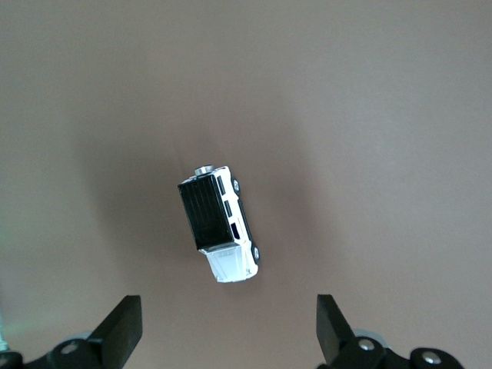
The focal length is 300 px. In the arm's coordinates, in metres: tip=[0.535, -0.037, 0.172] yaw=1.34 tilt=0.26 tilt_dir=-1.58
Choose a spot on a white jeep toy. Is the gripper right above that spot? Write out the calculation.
White jeep toy: pixel (212, 204)
Going straight down, the gripper lands at: (279, 220)
Offset right in the image ≈ -0.060 m
Offset up in the image ≈ 0.027 m
Image right, in the arm's axes = (cos(yaw), sin(yaw)) = (cos(1.34), sin(1.34)) = (0.229, 0.973)
Image up, in the arm's axes = (-sin(yaw), cos(yaw)) = (-0.973, 0.229)
Move = offset right × image right + offset up × image up = -0.060 × (0.229, 0.973) + 0.027 × (-0.973, 0.229) = (-0.040, -0.052) m
Goal = tip + move = (0.535, -0.037) + (-0.040, -0.052) = (0.495, -0.089) m
Distance to move = √((-0.040)² + (-0.052)²) = 0.066 m
Lined up (within 0.02 m)? 0.066 ≥ 0.02, so no
